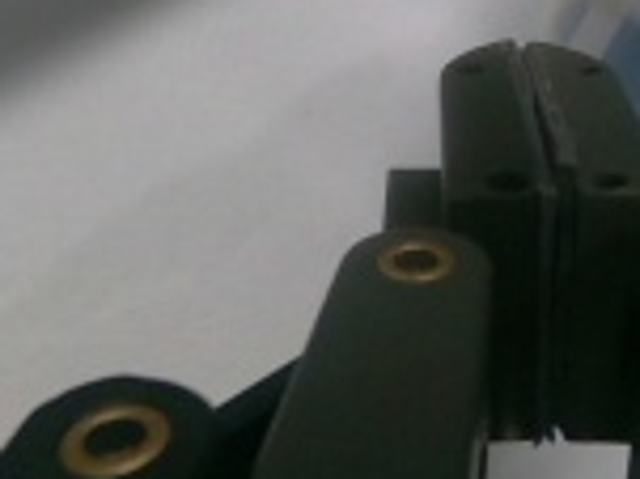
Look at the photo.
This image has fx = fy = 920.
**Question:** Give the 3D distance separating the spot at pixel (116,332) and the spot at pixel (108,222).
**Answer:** Approximately 1.5 cm.

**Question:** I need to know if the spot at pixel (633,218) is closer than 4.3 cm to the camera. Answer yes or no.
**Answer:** No.

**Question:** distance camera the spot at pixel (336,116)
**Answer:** Approximately 13.4 cm.

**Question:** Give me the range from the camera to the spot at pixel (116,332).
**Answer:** Approximately 11.9 cm.

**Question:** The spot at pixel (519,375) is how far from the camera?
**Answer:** Approximately 8.2 cm.

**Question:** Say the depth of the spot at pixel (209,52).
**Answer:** Approximately 13.6 cm.

